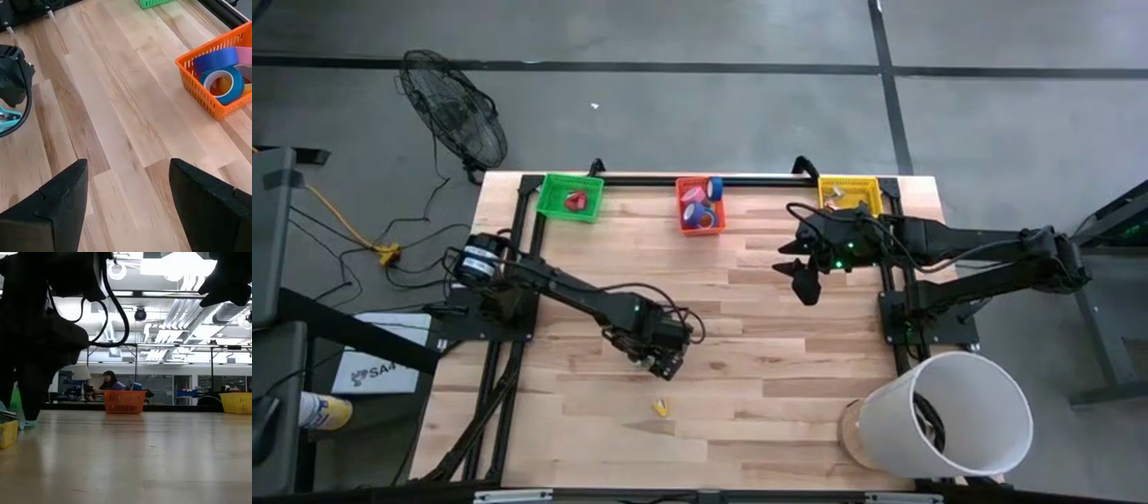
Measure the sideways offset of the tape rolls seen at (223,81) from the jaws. right by 15.8 cm
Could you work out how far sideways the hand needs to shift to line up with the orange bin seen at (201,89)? right by 12.0 cm
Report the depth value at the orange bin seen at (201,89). around 33.6 cm
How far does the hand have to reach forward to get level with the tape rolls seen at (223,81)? around 25.5 cm
